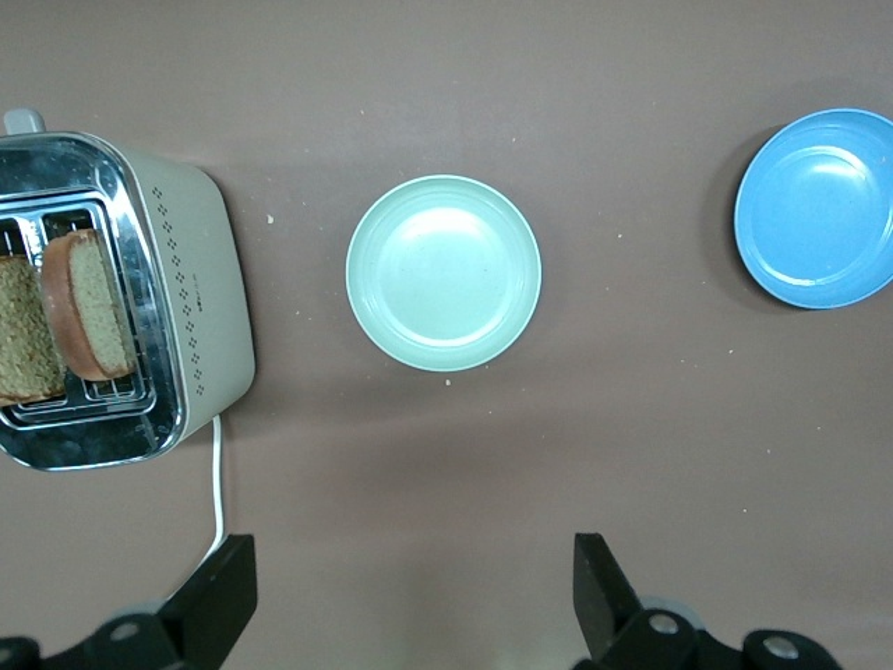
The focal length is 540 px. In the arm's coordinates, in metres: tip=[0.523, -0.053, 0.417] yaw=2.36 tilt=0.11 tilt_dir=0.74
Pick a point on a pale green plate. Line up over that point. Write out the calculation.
Pale green plate: at (443, 274)
Going straight down, the gripper lands at: (443, 320)
Offset right in the image ≈ 0.000 m
Offset up in the image ≈ 0.048 m
Image right, in the arm's axes = (cos(yaw), sin(yaw)) = (cos(2.36), sin(2.36)) = (-0.710, 0.704)
Image up, in the arm's axes = (-sin(yaw), cos(yaw)) = (-0.704, -0.710)
Move = offset right · image right + offset up · image up = 0.000 · (-0.710, 0.704) + 0.048 · (-0.704, -0.710) = (-0.034, -0.034) m
New position = tip + move = (0.523, -0.053) + (-0.034, -0.034) = (0.489, -0.087) m
Length of the move = √((-0.034)² + (-0.034)²) = 0.048 m
Lined up already (within 0.02 m)? 0.048 ≥ 0.02, so no
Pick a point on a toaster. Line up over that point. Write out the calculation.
Toaster: at (196, 295)
Going straight down, the gripper lands at: (443, 320)
Offset right in the image ≈ -0.203 m
Offset up in the image ≈ 0.045 m
Image right, in the arm's axes = (cos(yaw), sin(yaw)) = (cos(2.36), sin(2.36)) = (-0.710, 0.704)
Image up, in the arm's axes = (-sin(yaw), cos(yaw)) = (-0.704, -0.710)
Move = offset right · image right + offset up · image up = -0.203 · (-0.710, 0.704) + 0.045 · (-0.704, -0.710) = (0.112, -0.175) m
New position = tip + move = (0.523, -0.053) + (0.112, -0.175) = (0.635, -0.228) m
Length of the move = √(0.112² + (-0.175)²) = 0.208 m
Lined up already (within 0.02 m)? 0.208 ≥ 0.02, so no
